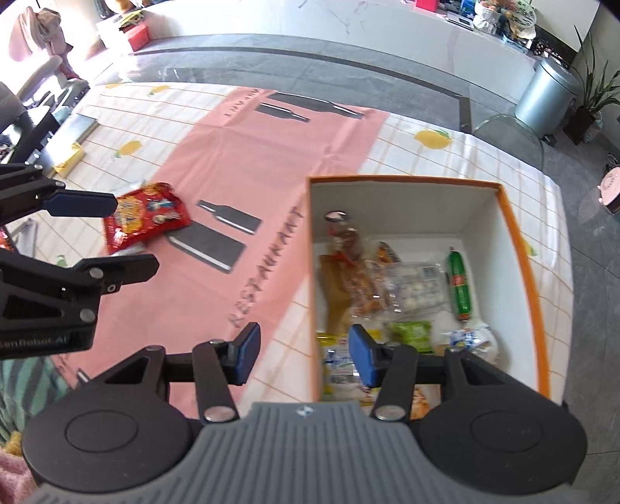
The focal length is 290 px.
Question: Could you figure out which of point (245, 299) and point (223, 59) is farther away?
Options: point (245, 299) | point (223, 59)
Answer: point (223, 59)

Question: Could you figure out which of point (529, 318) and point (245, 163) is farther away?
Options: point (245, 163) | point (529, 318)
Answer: point (245, 163)

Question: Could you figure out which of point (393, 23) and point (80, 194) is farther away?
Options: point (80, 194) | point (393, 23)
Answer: point (393, 23)

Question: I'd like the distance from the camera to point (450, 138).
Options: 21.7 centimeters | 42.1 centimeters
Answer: 42.1 centimeters

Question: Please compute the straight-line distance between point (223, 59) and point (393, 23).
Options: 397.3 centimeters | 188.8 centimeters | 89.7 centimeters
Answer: 89.7 centimeters

